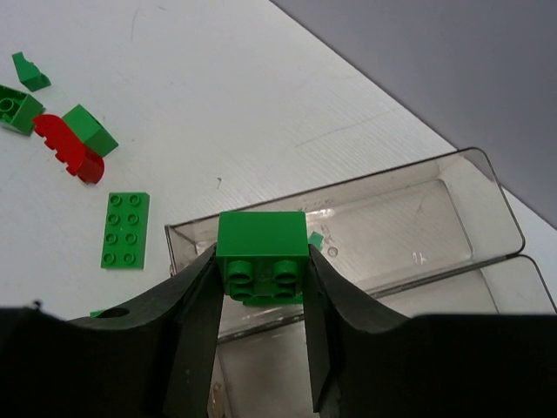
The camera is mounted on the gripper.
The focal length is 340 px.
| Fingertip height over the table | 13cm. |
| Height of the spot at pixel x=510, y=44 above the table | 10cm. |
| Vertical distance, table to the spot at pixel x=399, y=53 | 4cm. |
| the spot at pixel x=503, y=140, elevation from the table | 4cm. |
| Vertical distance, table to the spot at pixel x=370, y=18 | 5cm. |
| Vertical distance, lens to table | 28cm. |
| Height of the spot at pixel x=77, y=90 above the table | 0cm. |
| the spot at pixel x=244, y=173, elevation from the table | 0cm. |
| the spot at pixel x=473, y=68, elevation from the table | 7cm. |
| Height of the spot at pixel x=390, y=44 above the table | 4cm. |
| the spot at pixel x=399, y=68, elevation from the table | 3cm. |
